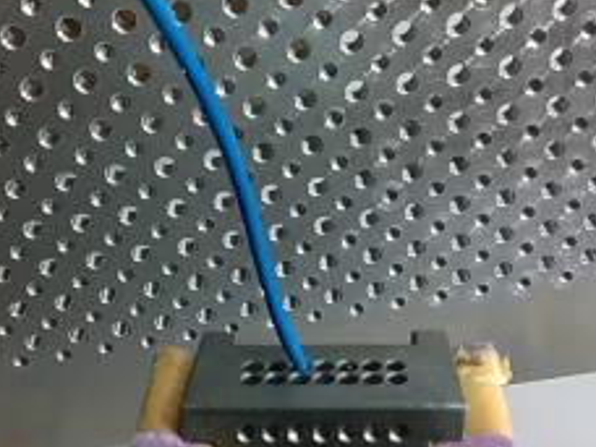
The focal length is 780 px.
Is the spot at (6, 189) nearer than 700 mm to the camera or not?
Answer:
yes
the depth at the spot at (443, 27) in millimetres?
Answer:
Looks like 295 mm.
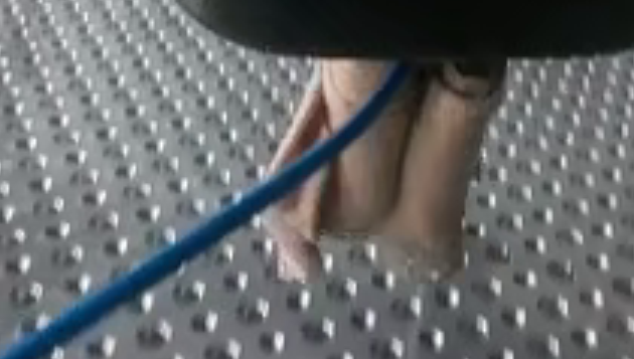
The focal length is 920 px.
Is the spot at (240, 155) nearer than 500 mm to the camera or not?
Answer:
yes
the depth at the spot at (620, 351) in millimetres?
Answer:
Looks like 264 mm.
